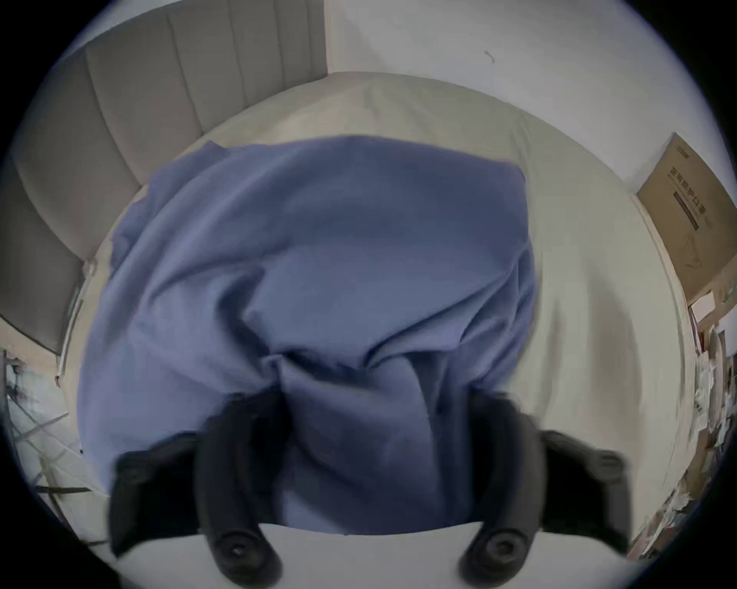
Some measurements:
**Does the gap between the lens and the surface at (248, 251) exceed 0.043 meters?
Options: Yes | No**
Yes

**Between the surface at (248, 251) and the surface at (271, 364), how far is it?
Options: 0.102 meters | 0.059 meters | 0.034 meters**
0.059 meters

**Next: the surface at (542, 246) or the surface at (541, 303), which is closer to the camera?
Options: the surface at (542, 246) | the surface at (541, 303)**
the surface at (541, 303)

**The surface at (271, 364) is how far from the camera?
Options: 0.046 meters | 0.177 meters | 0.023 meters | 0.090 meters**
0.090 meters

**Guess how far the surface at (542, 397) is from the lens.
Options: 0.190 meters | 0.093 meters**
0.093 meters

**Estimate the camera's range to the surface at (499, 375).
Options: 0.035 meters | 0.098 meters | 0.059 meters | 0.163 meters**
0.098 meters

